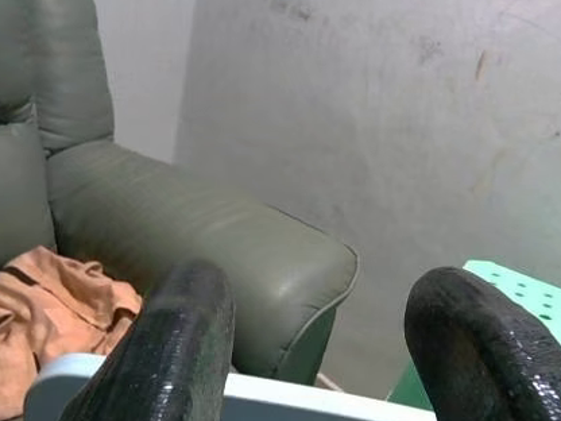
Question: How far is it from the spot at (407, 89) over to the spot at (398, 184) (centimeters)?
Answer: about 18.3 centimeters

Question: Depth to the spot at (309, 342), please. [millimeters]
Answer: about 764 millimeters

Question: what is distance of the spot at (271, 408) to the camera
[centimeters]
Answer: about 39.1 centimeters

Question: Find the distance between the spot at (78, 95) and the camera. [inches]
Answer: about 39.8 inches

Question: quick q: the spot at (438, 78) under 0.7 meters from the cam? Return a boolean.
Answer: false

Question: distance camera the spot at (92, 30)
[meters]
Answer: about 1.065 meters

